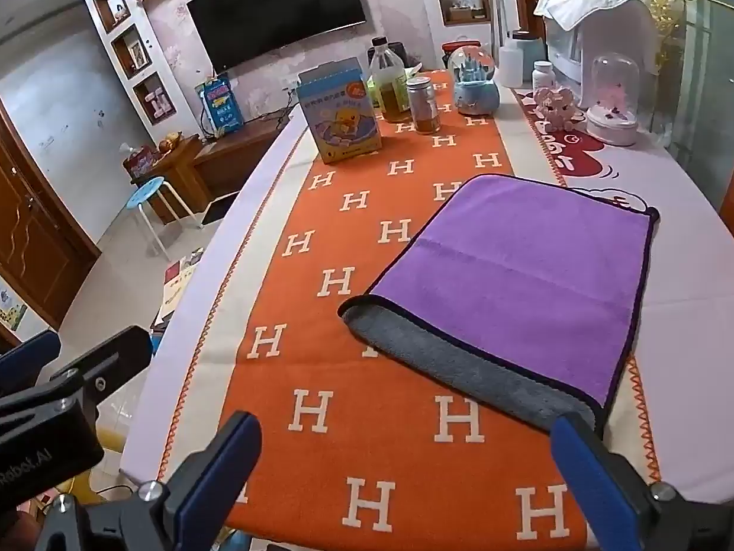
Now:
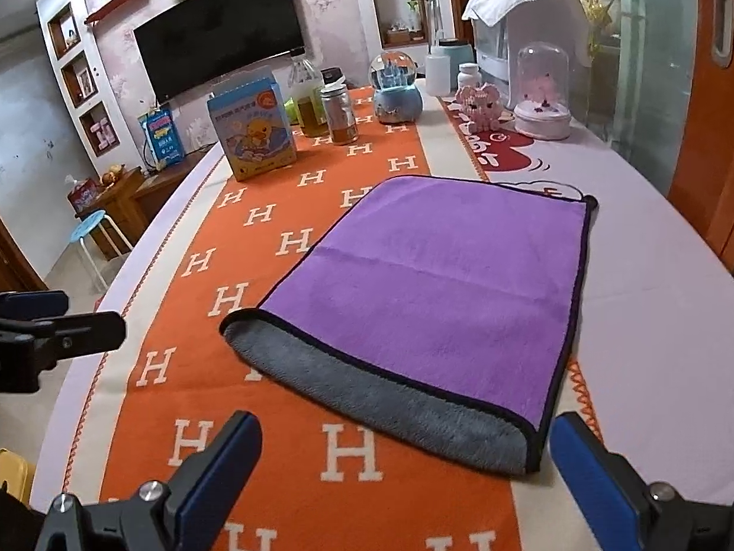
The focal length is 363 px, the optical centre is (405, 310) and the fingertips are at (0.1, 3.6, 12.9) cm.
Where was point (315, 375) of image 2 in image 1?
[429, 356]
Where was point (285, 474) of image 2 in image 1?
[402, 436]
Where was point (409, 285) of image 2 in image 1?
[501, 281]
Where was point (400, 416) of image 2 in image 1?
[500, 392]
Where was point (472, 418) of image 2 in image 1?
[554, 396]
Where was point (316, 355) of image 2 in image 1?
[430, 338]
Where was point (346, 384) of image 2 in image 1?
[456, 364]
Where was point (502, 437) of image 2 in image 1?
[577, 412]
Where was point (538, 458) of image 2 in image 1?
[601, 431]
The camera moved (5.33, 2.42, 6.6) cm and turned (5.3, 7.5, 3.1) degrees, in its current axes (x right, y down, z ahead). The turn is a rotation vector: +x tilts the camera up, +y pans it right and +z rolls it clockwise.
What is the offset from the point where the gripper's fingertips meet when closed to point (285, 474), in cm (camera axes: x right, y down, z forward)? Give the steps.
Same point in image 1: (402, 436)
Lens distortion: too large to triangulate
Depth: about 24.0 cm
Right of the camera: about -8.9 cm
Down from the camera: about 12.2 cm
From the fingertips = (right, down, depth) - fingertips = (-8.9, 12.2, 24.0) - (0.1, 3.6, 12.9) = (-9.0, 8.6, 11.1) cm
Between the fingers? no
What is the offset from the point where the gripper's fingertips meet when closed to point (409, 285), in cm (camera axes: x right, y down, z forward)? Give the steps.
Same point in image 1: (501, 281)
Lens distortion: too large to triangulate
Depth: about 34.5 cm
Right of the camera = (x - centre x) * depth / focal length = (409 - 405) * 34.5 / 363 = 0.4 cm
Down from the camera = (y - centre y) * depth / focal length = (285 - 310) * 34.5 / 363 = -2.4 cm
From the fingertips = (right, down, depth) - fingertips = (0.4, -2.4, 34.5) - (0.1, 3.6, 12.9) = (0.3, -6.0, 21.6) cm
Between the fingers? no
